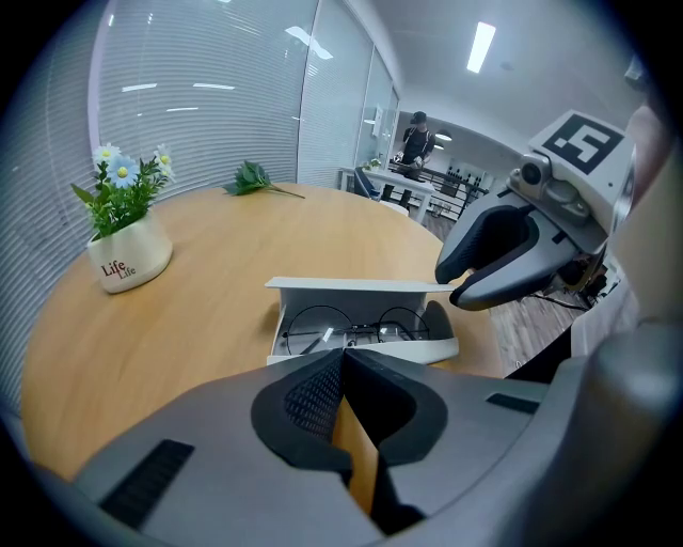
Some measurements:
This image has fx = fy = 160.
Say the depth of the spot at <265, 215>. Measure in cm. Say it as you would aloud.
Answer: Thirty-four centimetres
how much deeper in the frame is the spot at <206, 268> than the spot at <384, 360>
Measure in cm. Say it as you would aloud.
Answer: Ten centimetres
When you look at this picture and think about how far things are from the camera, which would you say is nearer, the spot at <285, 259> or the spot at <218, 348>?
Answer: The spot at <218, 348>
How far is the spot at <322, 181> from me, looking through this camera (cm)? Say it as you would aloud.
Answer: One hundred forty-eight centimetres
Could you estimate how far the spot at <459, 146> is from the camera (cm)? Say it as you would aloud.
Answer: Three hundred forty centimetres
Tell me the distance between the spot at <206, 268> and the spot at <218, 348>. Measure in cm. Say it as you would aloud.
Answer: Thirteen centimetres
